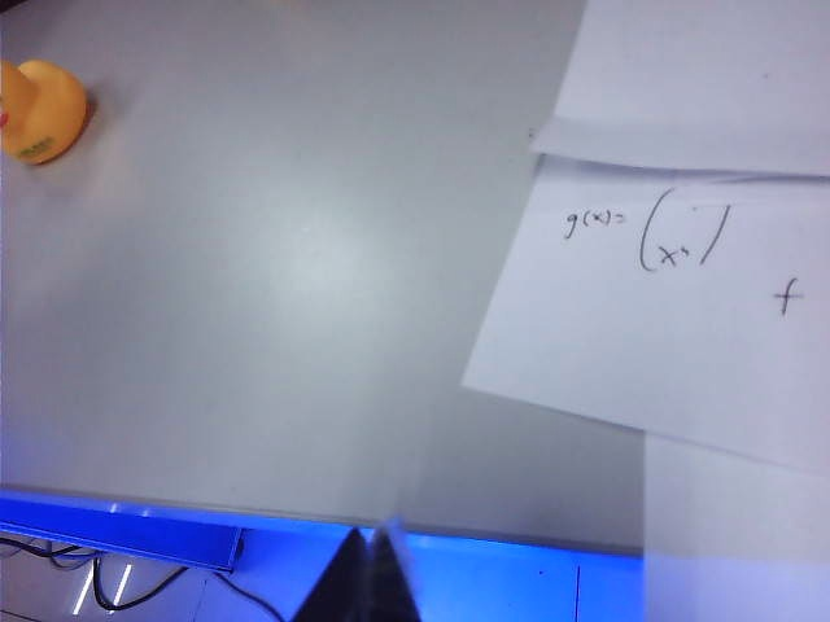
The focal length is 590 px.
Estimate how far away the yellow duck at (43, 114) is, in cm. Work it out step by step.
Real size ≈ 4.6 cm
Opposite edges: (43, 61), (43, 161)
Size in pixels = 161 − 61 = 100 px
Depth = focal length × real size / size in pixels = 590 × 4.6 / 100 = 27.1 cm
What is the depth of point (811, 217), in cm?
12.5
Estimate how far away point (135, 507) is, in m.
0.157
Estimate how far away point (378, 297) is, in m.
0.160
